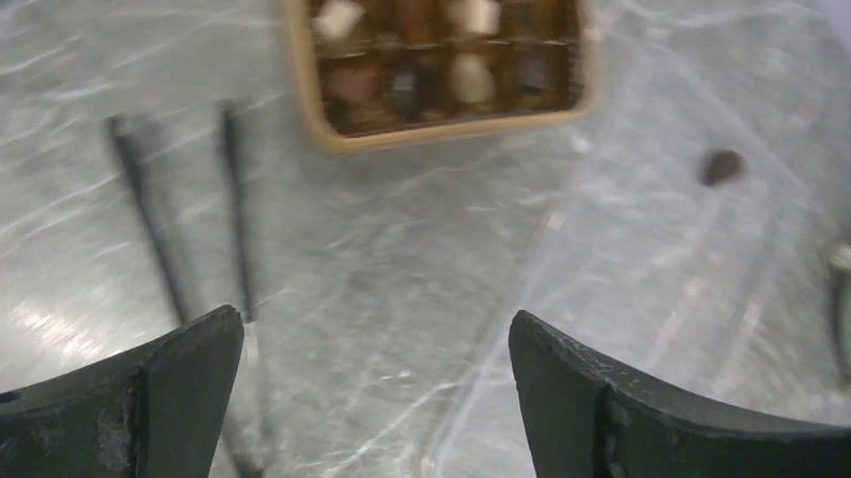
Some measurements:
Input: How far do I need to slide sideways to line up with the small brown chocolate near (x=722, y=169) in cm? A rough figure will do. Reply in plain English.
Output: About 29 cm to the right, I think.
Input: How far is the small brown chocolate near (x=722, y=169) in front of your fingers, counting only the gripper's forward direction in cm? A rough figure will do. Reply in plain English.
Output: 23 cm forward.
